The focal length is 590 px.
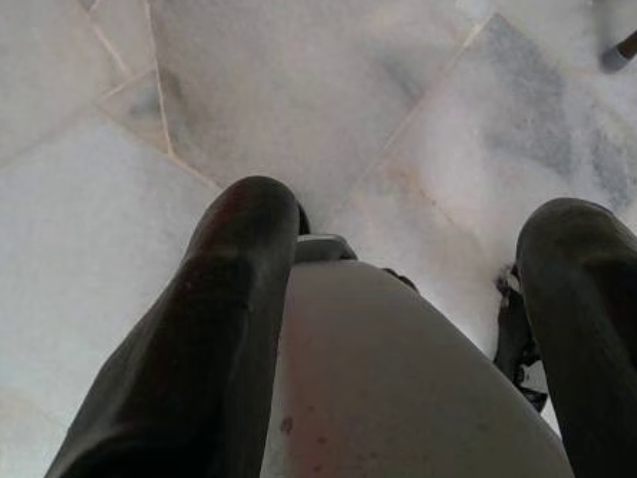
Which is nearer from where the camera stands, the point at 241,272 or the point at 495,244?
the point at 241,272

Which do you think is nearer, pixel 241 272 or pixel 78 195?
pixel 241 272

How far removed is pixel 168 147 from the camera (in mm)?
612

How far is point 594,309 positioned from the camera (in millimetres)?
71

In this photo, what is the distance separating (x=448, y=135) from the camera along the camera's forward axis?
2.073 feet

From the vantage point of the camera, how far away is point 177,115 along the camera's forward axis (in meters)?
0.610

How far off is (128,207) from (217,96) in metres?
0.145

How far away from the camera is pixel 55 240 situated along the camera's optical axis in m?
0.614

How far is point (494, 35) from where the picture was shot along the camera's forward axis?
2.050 feet

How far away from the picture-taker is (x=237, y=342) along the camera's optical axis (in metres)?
0.063

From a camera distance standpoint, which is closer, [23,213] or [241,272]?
[241,272]

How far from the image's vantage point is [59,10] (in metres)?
0.592

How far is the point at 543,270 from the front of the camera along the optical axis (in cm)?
9.0

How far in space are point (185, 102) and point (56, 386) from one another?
0.316m

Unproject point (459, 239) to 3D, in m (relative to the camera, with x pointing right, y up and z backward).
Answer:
(0.157, 0.000, -0.644)

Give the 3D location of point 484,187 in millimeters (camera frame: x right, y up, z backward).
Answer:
(185, 57, -640)

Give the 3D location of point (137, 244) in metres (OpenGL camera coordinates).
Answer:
(-0.184, -0.005, -0.619)

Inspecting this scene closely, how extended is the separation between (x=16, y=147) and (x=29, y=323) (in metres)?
0.177

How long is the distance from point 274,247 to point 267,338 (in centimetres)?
1.4

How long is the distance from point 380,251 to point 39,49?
0.403m

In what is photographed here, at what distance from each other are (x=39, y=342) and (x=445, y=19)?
1.775ft
